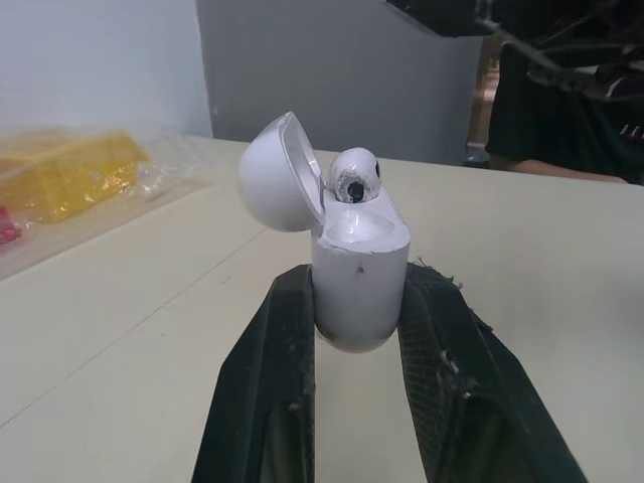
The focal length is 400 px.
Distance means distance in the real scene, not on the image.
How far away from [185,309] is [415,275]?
246 mm

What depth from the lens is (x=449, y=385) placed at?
2.43 inches

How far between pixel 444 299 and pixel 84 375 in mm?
243

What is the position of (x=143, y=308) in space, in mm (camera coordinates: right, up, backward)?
(-136, -49, -296)

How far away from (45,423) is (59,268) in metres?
0.20

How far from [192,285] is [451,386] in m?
0.29

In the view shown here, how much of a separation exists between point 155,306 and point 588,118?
2.932ft

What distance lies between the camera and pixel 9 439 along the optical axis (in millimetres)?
198

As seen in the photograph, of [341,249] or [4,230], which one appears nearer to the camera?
[341,249]

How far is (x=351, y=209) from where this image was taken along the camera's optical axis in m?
0.08

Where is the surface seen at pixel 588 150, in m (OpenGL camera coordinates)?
(0.562, 0.198, -0.826)

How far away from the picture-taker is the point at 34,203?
440mm

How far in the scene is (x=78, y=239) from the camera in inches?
16.14

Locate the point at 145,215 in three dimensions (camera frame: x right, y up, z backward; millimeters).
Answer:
(-208, 32, -457)

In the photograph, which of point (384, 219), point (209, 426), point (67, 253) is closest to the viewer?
point (209, 426)

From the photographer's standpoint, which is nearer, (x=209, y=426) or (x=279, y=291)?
(x=209, y=426)

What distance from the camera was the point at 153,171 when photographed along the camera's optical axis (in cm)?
54.3

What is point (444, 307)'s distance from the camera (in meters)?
0.07

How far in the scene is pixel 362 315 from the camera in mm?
80

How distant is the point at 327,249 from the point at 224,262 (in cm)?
29.3

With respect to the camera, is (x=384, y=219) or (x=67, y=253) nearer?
(x=384, y=219)

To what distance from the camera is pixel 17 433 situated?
0.20m

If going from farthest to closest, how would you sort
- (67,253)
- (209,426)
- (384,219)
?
(67,253) → (384,219) → (209,426)
